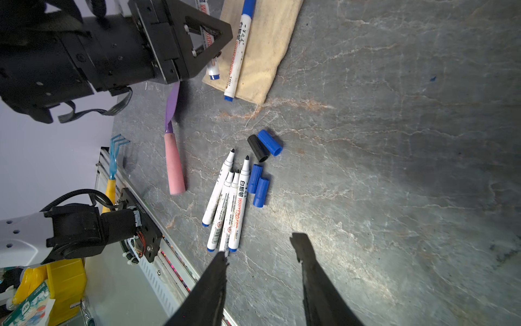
**Question:** If this photo were mirrored by mistake, on which side of the pink handle would the blue pen cap near (257, 168) appear, right or left?
**Answer:** left

**Question:** If a vertical crop line were drawn between the blue pen cap near (257, 168) and the pink handle, which side, left or right, should you keep to retain the pink handle?
**Answer:** left

